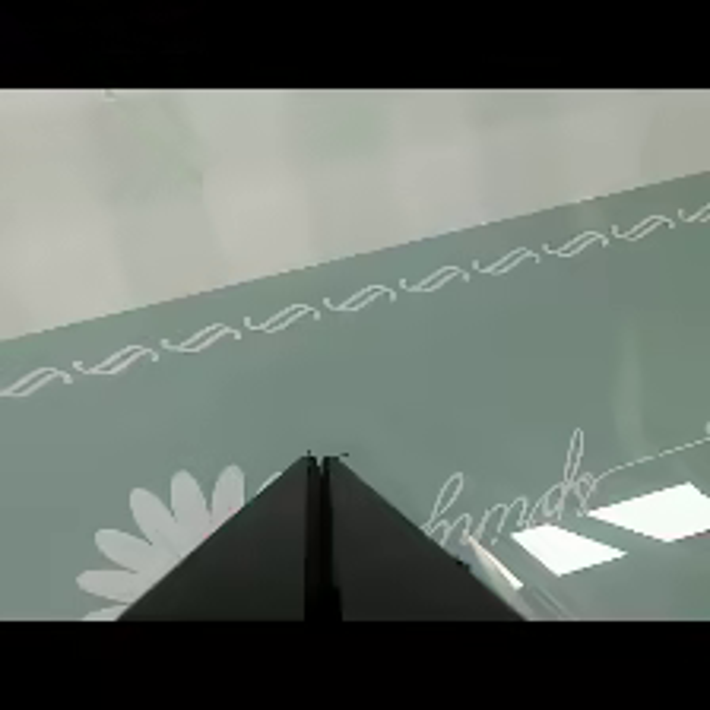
- How far from the camera would you say the surface at [207, 378] is? I need it in cm.
- 32.0 cm
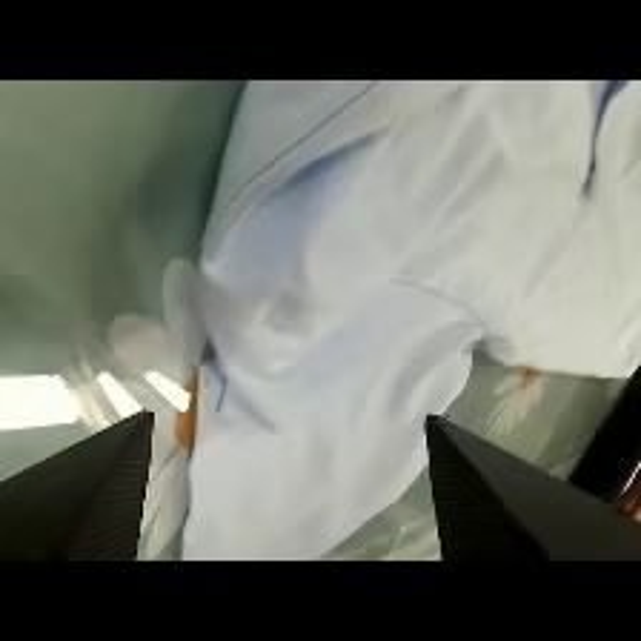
- How far from the camera would you say the surface at [84, 422] is? I need it in cm.
- 19.9 cm
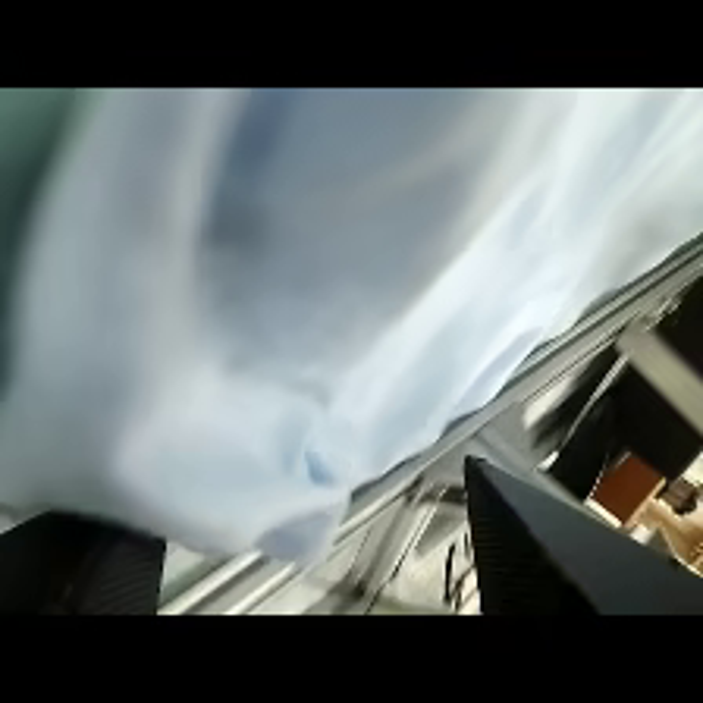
- How far from the camera would you say the surface at [660, 434] is? I need it in cm.
- 49.8 cm
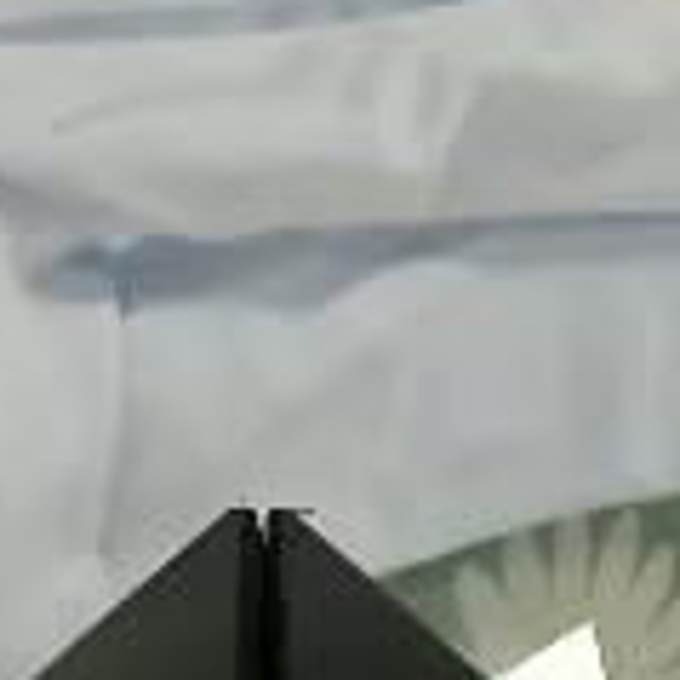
- How far from the camera would you say the surface at [374, 128] is? I need it in cm.
- 33.3 cm
